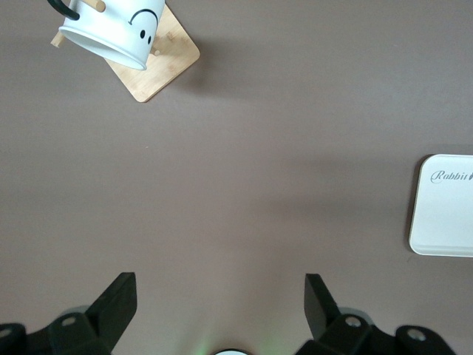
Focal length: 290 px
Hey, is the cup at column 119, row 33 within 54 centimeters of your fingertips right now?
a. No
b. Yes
b. Yes
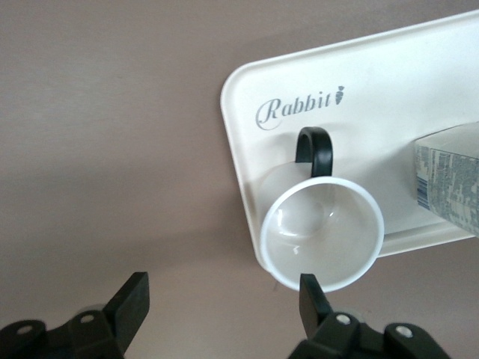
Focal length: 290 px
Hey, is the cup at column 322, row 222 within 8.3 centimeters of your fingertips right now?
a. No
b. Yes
a. No
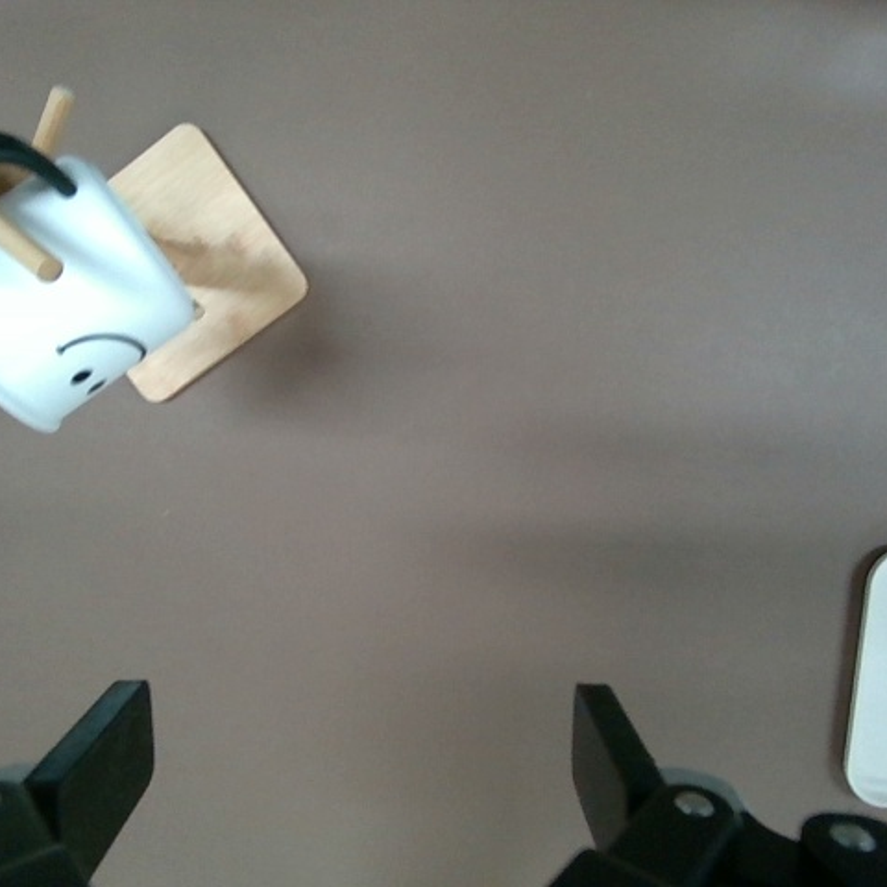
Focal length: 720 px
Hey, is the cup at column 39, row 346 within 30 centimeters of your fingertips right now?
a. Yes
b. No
a. Yes
